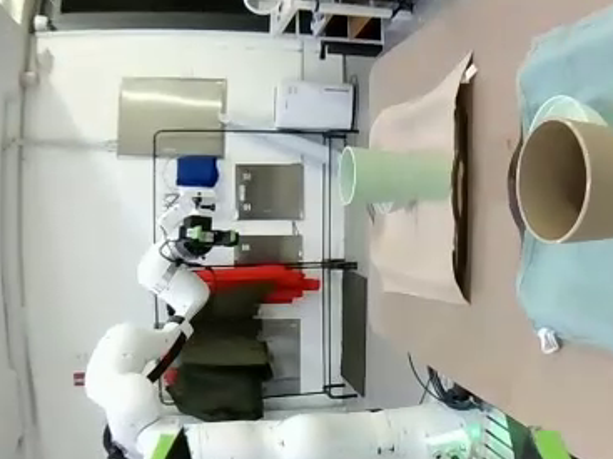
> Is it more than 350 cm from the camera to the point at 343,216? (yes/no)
Yes.
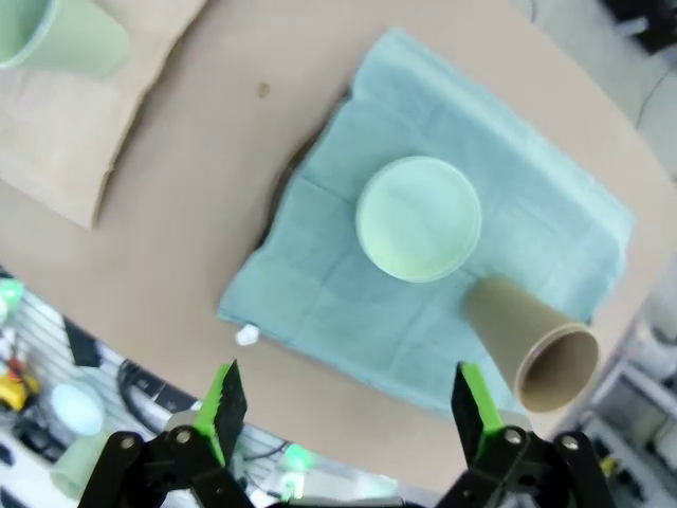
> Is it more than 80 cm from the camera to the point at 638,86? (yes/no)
Yes.
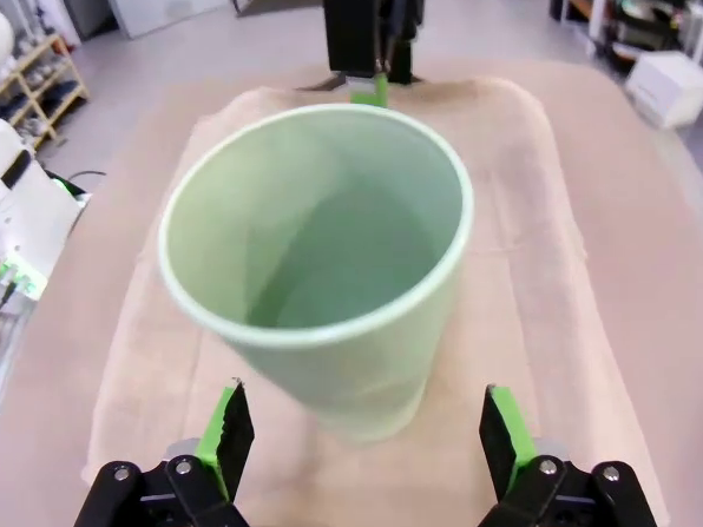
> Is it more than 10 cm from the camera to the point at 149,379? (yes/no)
Yes.
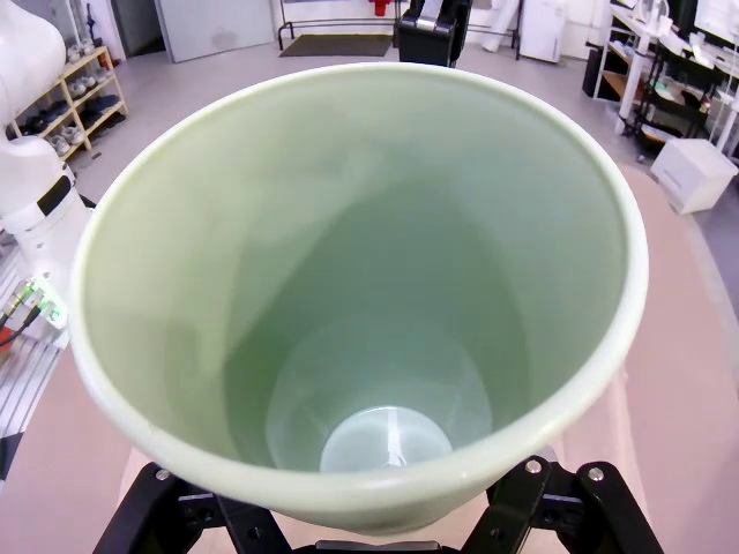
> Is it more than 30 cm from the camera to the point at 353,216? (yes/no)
No.
